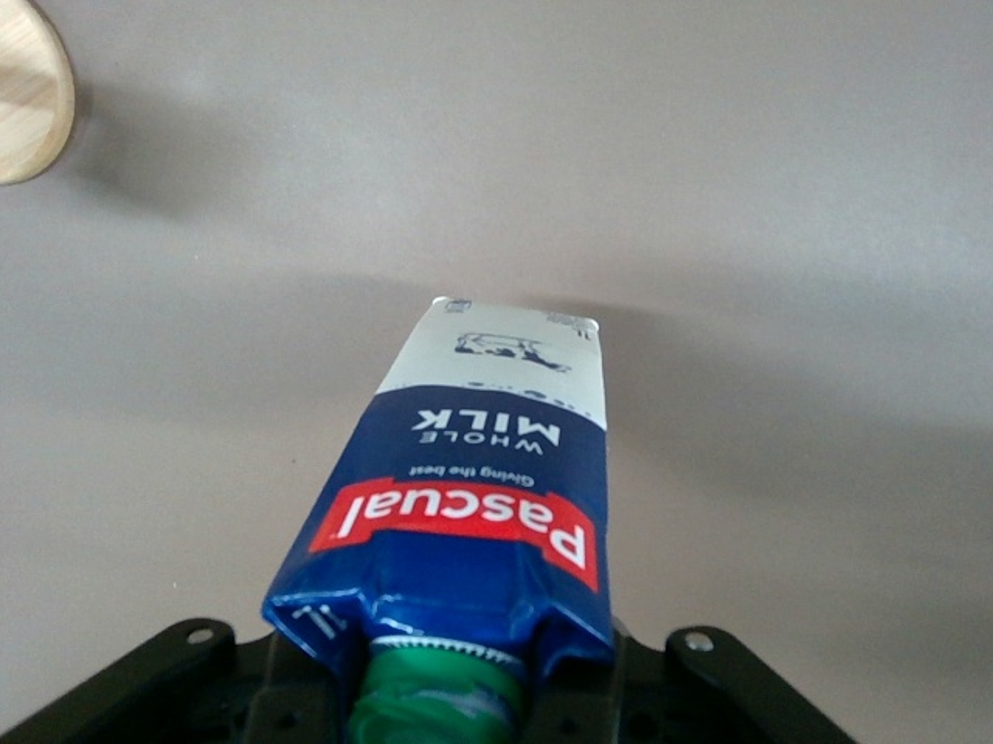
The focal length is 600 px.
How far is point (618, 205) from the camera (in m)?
0.396
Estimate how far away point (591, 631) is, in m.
0.094
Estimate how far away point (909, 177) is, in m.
0.383
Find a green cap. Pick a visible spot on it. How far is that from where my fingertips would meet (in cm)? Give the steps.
Where the fingertips would meet: at (463, 605), depth ~ 16.4 cm
Green cap: at (425, 696), depth ~ 9.4 cm
Ahead = object depth - fingertip depth = 9.4 - 16.4 = -7.0 cm
Right of the fingertips ~ -0.1 cm
Down from the fingertips ~ -1.2 cm
Straight-line distance = sqrt(ahead**2 + right**2 + down**2) = sqrt((-7.0)**2 + (-0.1)**2 + (-1.2)**2) = 7.1 cm
